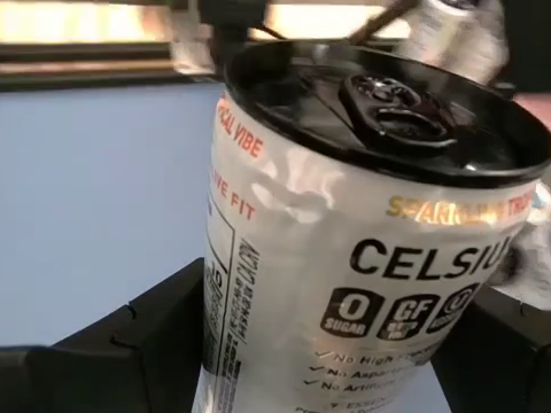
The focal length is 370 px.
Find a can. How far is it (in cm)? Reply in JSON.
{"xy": [370, 200], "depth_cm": 5.3}
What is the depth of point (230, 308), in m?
0.07
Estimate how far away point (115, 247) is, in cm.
42.3
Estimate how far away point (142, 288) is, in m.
0.41
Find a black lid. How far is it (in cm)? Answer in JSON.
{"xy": [372, 108], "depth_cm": 7.1}
